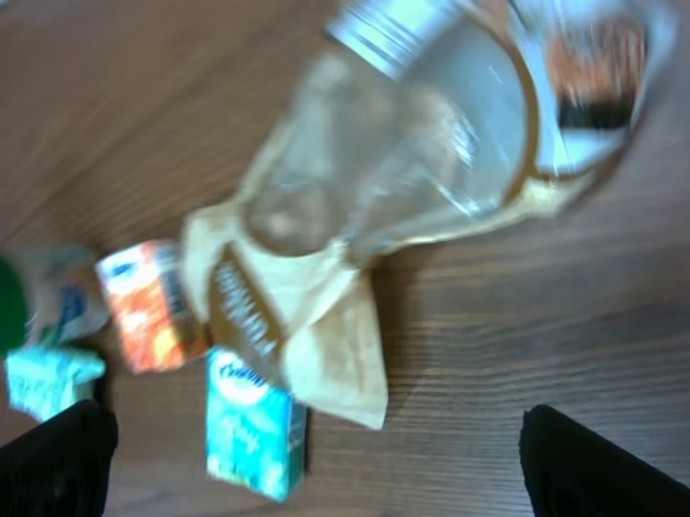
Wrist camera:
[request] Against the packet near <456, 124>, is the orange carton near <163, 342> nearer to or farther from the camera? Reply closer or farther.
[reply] Farther
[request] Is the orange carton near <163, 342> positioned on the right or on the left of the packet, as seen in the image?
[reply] Left
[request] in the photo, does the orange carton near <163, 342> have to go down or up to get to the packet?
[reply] Up
